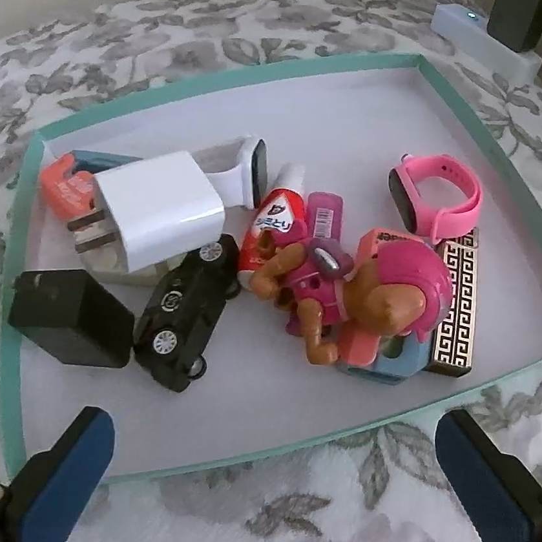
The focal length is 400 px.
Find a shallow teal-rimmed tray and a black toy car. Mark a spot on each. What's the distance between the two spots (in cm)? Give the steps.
Shallow teal-rimmed tray: pixel (345, 115), depth ≈ 25.3 cm
Black toy car: pixel (187, 302), depth ≈ 16.4 cm
Offset across the image ≈ 15.4 cm
Depth offset = 25.3 - 16.4 = 8.9 cm
Distance = sqrt(offset across the image^2 + depth offset^2) = sqrt(15.4^2 + 8.9^2) = 17.8 cm
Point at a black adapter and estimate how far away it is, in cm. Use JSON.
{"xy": [521, 13], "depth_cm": 22.8}
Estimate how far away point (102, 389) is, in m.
0.180
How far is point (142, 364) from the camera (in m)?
0.155
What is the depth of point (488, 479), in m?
0.073
